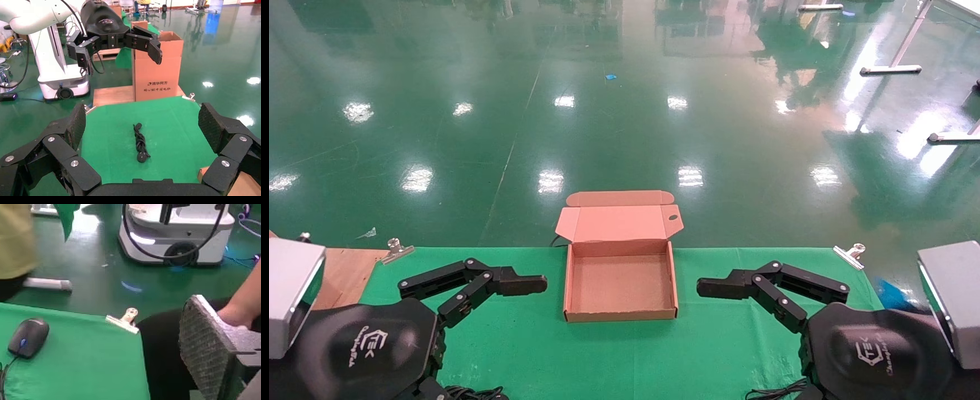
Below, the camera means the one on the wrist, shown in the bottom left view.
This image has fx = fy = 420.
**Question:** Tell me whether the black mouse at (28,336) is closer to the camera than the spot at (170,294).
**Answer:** yes

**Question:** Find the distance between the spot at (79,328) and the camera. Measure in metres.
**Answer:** Roughly 0.863 metres from the viewpoint.

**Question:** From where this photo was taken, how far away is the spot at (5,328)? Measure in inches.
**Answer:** It's roughly 32.0 inches from the lens.

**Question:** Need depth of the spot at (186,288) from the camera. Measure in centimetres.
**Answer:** I'd estimate 234.0 centimetres.

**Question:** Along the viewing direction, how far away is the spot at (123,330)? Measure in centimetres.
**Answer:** Its depth is about 89.1 centimetres.

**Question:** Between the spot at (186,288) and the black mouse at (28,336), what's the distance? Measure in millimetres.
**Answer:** 1642 millimetres or so.

